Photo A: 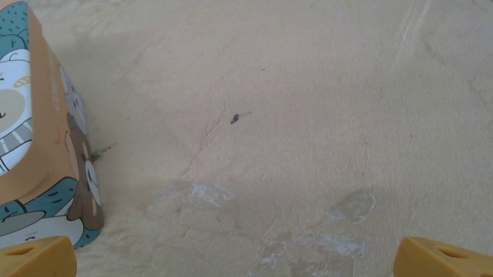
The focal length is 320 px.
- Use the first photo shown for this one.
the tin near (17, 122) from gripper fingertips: 9.5 centimeters
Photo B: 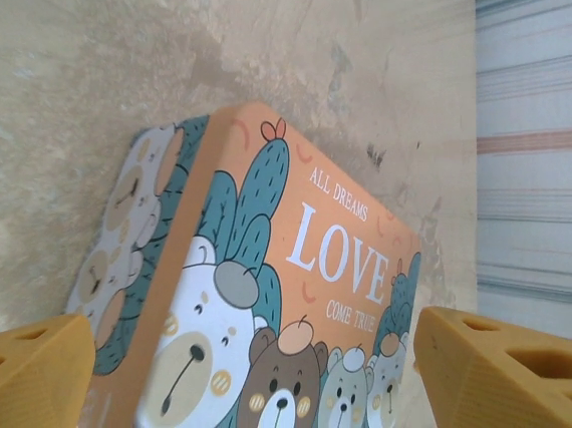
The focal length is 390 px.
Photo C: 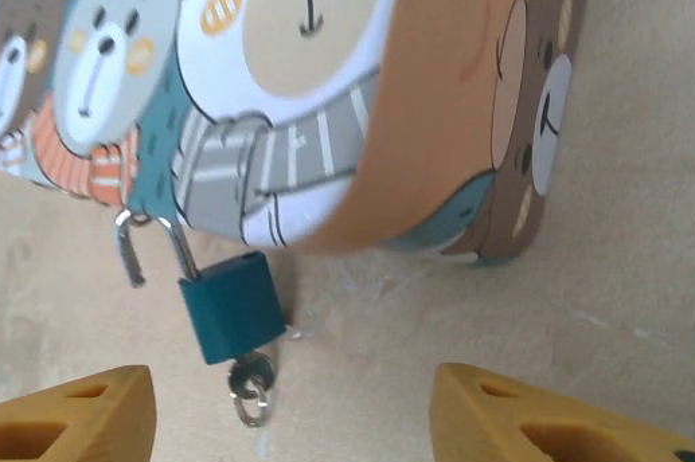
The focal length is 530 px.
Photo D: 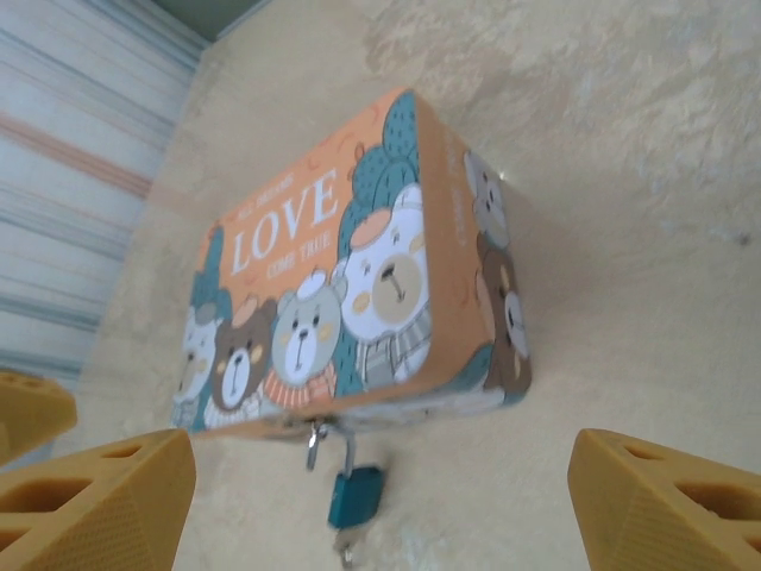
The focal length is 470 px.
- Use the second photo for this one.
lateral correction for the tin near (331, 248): right by 3.4 centimeters
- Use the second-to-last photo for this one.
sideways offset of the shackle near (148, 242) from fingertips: left by 5.9 centimeters
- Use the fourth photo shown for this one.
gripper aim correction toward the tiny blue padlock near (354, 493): left by 1.4 centimeters, down by 10.6 centimeters
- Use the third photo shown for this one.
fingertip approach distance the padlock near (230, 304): 4.6 centimeters
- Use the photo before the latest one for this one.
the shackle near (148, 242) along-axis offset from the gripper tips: 10.9 centimeters
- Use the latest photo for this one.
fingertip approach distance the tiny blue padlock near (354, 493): 8.0 centimeters
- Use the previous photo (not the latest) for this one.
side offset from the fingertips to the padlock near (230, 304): left by 1.9 centimeters
